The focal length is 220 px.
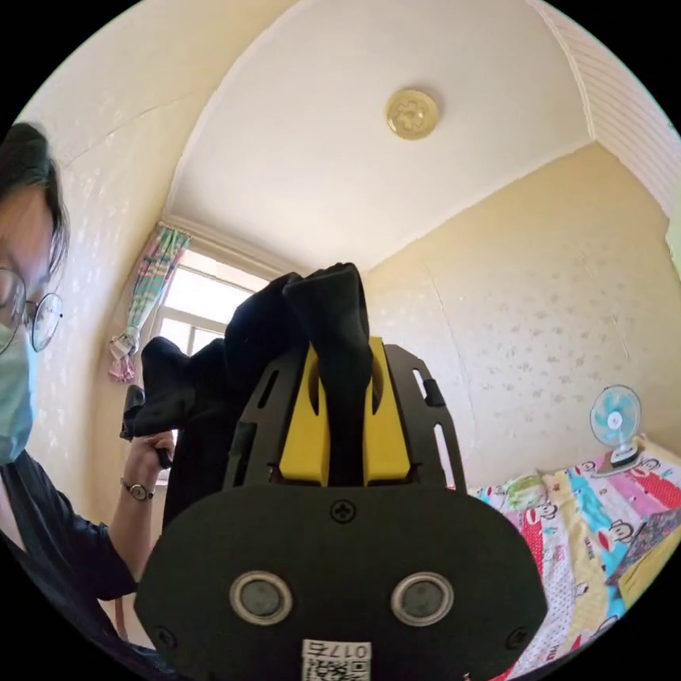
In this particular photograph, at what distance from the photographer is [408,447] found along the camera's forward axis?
0.07 metres

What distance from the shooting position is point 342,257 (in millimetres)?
2298

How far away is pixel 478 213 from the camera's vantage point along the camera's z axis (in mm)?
1611

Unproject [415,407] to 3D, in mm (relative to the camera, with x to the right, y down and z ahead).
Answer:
(28, 25, 77)

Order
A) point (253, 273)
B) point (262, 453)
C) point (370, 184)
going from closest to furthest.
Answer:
point (262, 453) < point (370, 184) < point (253, 273)

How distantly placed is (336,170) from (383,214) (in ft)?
1.93

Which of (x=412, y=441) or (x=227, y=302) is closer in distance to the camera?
(x=412, y=441)

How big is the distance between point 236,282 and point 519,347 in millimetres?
2769

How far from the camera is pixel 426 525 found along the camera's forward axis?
0.04 m

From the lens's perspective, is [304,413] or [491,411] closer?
[304,413]

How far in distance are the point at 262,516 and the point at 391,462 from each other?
40 millimetres

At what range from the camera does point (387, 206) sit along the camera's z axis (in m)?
1.65

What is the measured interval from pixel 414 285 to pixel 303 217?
1285 millimetres

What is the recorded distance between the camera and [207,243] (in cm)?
175.2

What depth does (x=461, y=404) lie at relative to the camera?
5.751 ft

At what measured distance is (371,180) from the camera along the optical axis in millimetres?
1417

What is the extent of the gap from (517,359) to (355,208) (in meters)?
1.84

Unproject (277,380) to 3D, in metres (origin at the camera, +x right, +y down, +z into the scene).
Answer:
(-0.026, 0.016, 0.088)

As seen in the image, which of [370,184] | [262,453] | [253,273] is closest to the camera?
[262,453]

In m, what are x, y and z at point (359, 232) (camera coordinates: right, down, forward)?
(0.183, -1.031, 1.962)

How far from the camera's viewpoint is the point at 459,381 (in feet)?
5.89

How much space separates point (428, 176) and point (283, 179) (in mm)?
1100

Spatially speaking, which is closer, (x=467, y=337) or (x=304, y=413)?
(x=304, y=413)
